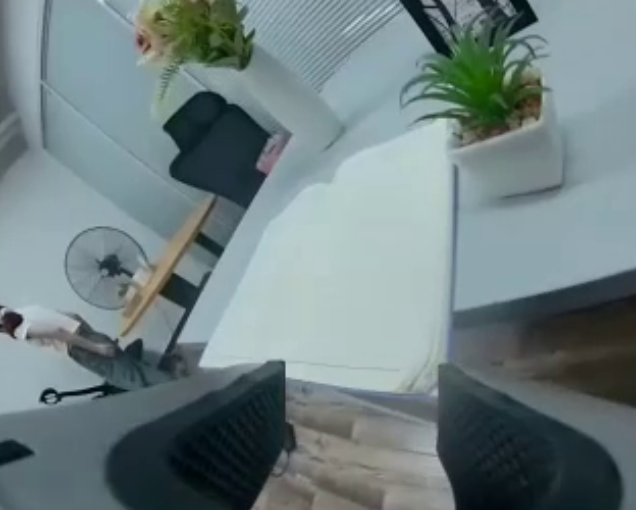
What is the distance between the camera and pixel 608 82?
0.115 meters

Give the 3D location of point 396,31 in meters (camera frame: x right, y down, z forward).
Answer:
(0.185, -0.557, 0.631)

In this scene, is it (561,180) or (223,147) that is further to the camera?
(223,147)

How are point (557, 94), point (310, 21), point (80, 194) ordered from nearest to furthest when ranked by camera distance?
point (557, 94)
point (310, 21)
point (80, 194)

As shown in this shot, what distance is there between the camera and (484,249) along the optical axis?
14.2cm

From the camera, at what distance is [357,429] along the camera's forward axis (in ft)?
3.289

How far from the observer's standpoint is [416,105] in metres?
0.305

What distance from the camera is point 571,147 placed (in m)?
0.123

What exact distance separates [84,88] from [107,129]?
1.145 feet

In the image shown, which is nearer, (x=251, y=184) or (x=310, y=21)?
(x=310, y=21)

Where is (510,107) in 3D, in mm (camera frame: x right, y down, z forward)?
(83, -63, 108)

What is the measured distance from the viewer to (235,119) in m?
1.485

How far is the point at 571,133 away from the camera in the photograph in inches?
4.96

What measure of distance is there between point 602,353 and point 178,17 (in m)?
1.025

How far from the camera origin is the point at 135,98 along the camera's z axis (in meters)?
1.689

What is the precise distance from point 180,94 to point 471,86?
189.0 centimetres

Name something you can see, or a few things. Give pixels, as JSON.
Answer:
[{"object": "notebook", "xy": [347, 251]}]

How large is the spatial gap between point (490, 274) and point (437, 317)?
1.28 inches
